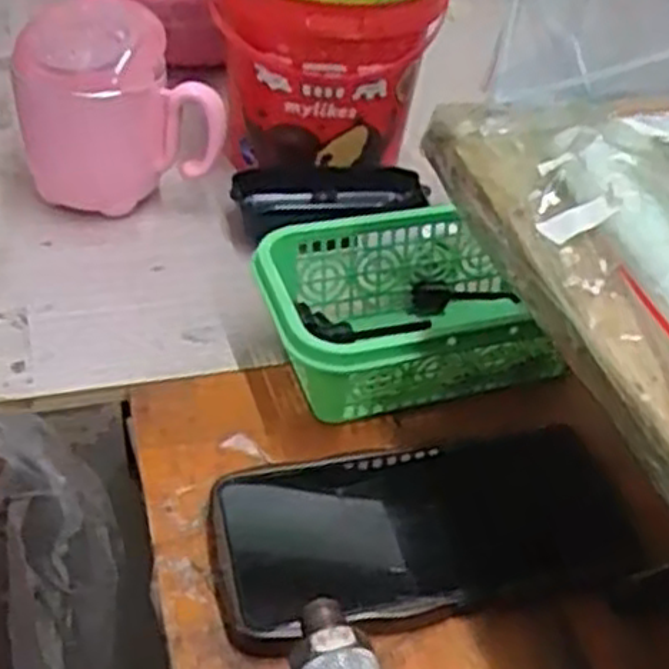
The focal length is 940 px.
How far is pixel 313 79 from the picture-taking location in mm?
510

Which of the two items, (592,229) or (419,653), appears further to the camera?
(419,653)

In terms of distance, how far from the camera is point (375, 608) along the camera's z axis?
13.47 inches

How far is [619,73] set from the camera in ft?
1.439

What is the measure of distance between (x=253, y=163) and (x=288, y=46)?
0.088m

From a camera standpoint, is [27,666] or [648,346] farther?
[27,666]

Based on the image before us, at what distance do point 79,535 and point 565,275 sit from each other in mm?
474

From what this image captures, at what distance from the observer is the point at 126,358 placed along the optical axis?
1.481 feet

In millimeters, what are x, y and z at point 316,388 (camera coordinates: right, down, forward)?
(-8, 23, 414)

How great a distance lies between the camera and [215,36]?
64.7 cm

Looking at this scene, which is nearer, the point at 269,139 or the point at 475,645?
the point at 475,645

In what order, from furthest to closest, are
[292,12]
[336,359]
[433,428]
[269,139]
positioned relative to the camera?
[269,139] → [292,12] → [433,428] → [336,359]

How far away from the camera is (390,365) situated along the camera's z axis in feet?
1.301

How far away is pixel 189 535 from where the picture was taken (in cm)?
38.0

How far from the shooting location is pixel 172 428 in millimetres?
422

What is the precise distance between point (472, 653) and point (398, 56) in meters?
0.318

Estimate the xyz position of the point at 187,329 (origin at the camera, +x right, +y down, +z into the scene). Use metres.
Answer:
(-0.073, -0.003, 0.474)

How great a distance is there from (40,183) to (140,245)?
70mm

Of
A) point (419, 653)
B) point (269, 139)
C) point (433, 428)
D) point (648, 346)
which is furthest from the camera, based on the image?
point (269, 139)

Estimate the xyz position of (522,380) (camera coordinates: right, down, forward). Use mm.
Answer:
(90, 22, 450)

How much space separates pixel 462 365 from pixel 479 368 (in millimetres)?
12

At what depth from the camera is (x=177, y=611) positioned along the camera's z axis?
35.5cm

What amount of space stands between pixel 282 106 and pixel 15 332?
0.189 m
